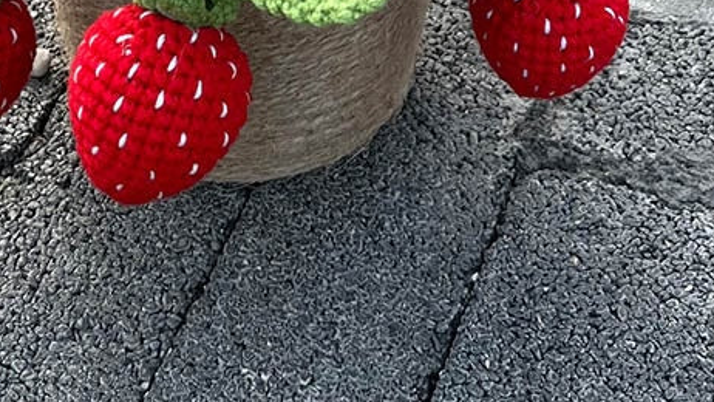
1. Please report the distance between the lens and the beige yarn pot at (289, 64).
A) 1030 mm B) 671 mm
B)
